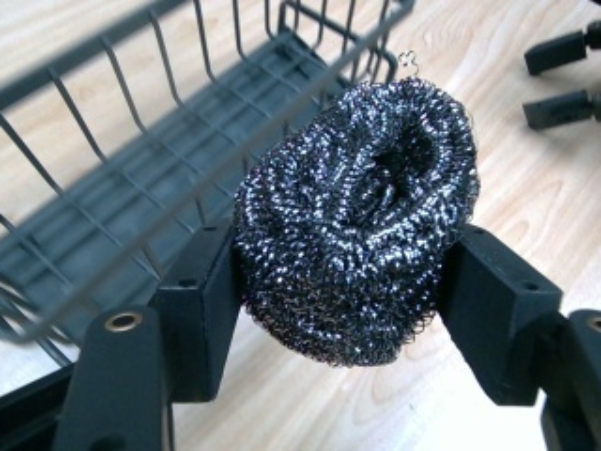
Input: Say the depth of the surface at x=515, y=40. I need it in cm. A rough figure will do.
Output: About 36 cm.
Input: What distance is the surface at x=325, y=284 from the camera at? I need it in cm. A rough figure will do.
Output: About 8 cm.
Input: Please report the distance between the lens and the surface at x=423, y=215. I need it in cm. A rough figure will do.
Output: About 8 cm.
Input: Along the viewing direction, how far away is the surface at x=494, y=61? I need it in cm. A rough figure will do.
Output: About 34 cm.
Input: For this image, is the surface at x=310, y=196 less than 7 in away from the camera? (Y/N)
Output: Y.
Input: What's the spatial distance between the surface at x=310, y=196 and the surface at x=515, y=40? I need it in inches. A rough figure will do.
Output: About 14 in.
